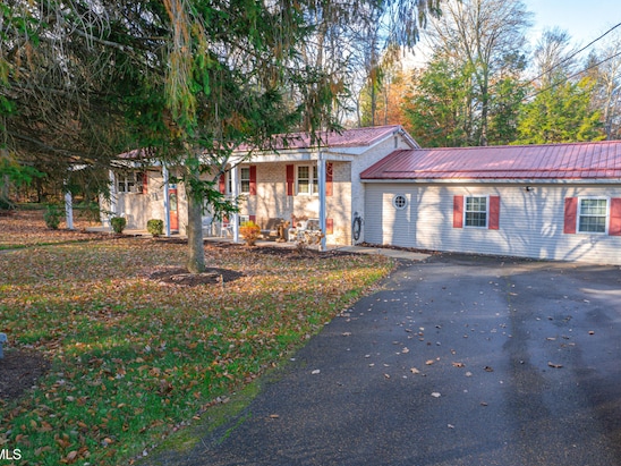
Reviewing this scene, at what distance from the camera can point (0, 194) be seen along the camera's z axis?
14.0ft

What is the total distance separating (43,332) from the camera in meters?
6.00

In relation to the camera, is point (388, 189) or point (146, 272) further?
point (388, 189)

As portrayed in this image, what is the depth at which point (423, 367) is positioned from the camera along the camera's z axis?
5315 millimetres

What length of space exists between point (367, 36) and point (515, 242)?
1069 cm

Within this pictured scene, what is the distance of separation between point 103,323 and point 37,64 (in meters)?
3.64

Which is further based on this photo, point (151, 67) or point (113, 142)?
point (113, 142)

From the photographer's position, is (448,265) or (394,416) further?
(448,265)

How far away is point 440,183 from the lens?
15.4 m

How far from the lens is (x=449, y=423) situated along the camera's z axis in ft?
13.1

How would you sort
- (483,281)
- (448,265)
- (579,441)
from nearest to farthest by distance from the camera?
1. (579,441)
2. (483,281)
3. (448,265)

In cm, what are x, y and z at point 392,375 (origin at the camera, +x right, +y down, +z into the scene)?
(96, 166, 508)

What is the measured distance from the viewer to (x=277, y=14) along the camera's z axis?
207 inches

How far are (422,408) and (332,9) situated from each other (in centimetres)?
501

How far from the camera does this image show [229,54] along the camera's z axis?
5.96m

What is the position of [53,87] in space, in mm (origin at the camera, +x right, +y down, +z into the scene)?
(-2986, -1688, 5140)

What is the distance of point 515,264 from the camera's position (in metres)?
13.1

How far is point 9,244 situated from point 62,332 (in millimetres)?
11494

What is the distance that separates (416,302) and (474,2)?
86.2 feet

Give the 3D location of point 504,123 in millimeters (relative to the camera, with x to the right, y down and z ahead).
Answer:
(12094, -6835, 27167)

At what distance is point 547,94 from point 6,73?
91.3 ft

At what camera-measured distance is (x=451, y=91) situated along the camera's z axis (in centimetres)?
2690

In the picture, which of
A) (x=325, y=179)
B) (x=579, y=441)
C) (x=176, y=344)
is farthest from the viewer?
(x=325, y=179)
